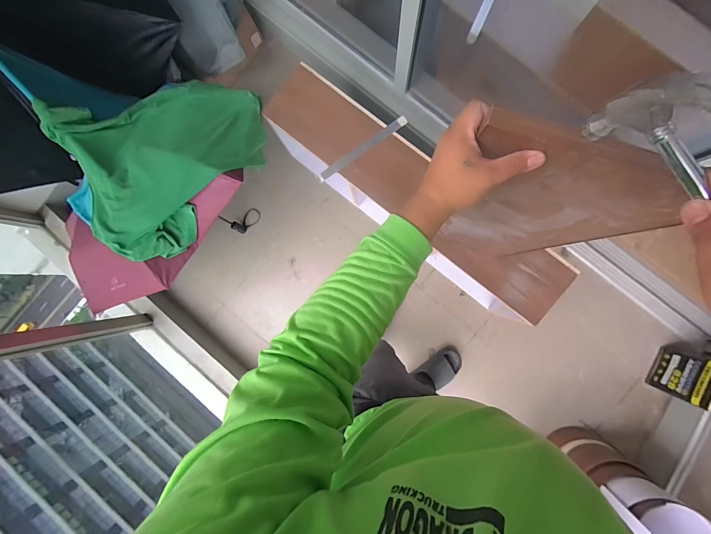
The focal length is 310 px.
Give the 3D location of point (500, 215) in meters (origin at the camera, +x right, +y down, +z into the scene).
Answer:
(0.267, -0.094, 0.563)

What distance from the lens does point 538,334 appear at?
46.62 inches

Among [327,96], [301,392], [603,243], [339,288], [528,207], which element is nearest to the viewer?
[301,392]

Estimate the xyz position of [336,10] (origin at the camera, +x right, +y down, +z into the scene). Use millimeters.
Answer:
(-69, -916, 1094)

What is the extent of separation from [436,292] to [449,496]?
108.0 centimetres

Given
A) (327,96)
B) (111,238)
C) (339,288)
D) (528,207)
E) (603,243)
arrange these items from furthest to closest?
(603,243) > (327,96) > (111,238) > (528,207) > (339,288)

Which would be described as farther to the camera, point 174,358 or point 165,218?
point 174,358

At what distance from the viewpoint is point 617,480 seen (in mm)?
916

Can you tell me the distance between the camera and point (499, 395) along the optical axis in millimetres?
1190

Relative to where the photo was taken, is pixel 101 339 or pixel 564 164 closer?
pixel 564 164

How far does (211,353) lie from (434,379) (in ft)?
2.968

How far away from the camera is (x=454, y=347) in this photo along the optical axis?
4.070ft

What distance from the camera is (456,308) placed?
1247mm

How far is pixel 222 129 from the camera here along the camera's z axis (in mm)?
867

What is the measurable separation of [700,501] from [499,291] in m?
1.137

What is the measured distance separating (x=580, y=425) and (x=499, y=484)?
4.280 feet

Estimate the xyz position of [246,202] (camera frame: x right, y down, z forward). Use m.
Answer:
(-0.452, -0.266, 1.266)

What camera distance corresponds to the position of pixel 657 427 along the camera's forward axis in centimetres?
115.7

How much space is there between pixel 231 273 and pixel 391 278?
3.664ft

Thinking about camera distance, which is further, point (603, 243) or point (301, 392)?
point (603, 243)

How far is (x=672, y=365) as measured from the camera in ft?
3.583

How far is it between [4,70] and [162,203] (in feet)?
1.462

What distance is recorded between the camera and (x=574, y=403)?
1.181 m
